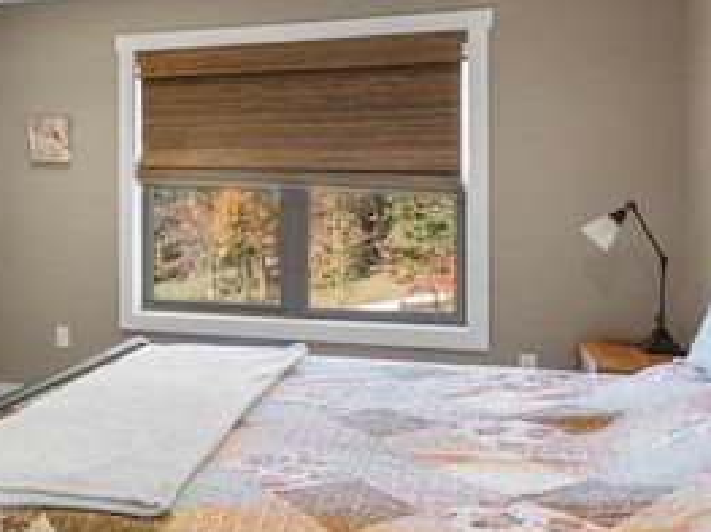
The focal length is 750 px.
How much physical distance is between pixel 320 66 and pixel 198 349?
186 cm

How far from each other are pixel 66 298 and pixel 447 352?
2.14 m

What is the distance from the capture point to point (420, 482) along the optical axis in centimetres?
162

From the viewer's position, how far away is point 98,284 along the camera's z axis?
415 centimetres

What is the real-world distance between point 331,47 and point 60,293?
6.86ft

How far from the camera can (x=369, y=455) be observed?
1.76m

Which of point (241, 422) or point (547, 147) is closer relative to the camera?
point (241, 422)

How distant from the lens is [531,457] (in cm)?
181

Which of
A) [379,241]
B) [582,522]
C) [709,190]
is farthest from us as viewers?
[379,241]

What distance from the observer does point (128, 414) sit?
187cm

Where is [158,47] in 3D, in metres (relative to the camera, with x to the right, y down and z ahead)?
(-1.11, -1.22, 3.94)

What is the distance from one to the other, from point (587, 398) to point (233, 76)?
8.24 ft

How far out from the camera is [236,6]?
153 inches

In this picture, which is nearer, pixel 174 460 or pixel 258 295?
pixel 174 460

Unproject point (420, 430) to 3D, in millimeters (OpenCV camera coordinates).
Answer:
(133, 394, 1964)

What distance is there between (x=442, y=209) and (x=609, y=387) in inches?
72.0

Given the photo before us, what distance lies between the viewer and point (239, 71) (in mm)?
3915

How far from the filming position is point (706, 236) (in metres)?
3.48

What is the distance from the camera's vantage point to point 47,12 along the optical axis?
4.01 meters

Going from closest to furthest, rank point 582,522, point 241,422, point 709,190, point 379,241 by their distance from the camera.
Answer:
1. point 582,522
2. point 241,422
3. point 709,190
4. point 379,241

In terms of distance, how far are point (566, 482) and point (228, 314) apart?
9.13ft

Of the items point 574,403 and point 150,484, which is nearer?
point 150,484

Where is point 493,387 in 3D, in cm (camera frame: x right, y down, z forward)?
(37, 34, 239)
